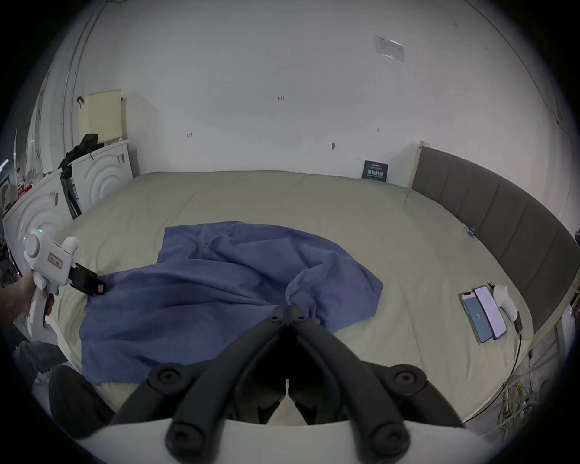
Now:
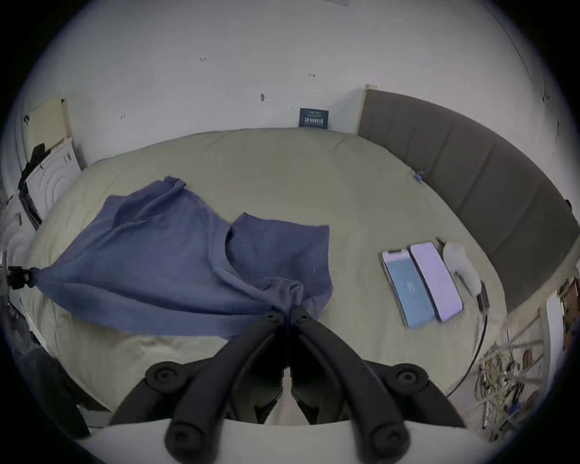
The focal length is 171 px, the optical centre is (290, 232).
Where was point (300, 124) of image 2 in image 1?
[364, 175]
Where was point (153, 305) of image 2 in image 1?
hidden
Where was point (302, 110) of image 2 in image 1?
[366, 162]
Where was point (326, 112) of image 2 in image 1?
[386, 166]
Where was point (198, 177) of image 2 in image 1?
[306, 220]
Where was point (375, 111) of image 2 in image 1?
[430, 169]
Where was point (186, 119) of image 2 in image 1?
[257, 154]
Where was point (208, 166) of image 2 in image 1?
[309, 210]
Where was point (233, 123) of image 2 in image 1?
[302, 166]
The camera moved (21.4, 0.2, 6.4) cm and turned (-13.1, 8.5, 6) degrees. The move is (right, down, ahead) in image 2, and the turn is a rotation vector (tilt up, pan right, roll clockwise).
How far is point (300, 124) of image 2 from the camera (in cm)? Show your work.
In image 1: (364, 175)
Lens distortion: too large to triangulate
Estimated depth ≈ 90.5 cm
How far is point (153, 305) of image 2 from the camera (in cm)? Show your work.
In image 1: hidden, so can't triangulate
Estimated depth ≈ 16.5 cm
